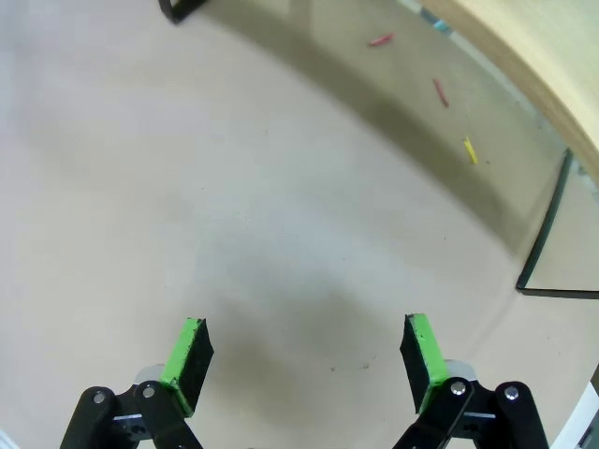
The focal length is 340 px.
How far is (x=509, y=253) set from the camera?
0.27 m

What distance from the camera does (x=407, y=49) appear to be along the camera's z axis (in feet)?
0.91

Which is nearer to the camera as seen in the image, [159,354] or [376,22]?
[159,354]

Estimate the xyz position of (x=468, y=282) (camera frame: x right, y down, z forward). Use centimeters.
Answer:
(14.5, 4.4, 26.4)

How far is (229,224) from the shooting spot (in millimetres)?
246

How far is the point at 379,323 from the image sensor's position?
253 mm

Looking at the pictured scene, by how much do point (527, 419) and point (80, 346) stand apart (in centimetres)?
29.1

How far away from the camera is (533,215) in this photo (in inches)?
11.01

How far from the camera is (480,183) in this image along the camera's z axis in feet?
0.90

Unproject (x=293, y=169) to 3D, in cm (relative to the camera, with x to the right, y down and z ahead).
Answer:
(-0.5, -4.7, 25.5)

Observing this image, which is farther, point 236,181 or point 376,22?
point 376,22

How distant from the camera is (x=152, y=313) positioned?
0.769ft

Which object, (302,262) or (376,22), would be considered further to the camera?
(376,22)

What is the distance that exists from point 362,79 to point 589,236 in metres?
0.31

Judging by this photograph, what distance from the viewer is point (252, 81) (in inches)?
10.13

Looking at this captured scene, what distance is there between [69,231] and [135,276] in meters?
0.07

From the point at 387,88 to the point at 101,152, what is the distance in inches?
9.73

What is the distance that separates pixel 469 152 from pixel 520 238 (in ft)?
0.32

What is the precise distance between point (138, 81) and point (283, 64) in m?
0.12

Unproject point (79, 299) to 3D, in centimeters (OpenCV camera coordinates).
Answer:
(-17.7, 5.5, 22.8)

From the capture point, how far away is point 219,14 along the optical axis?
10.22 inches
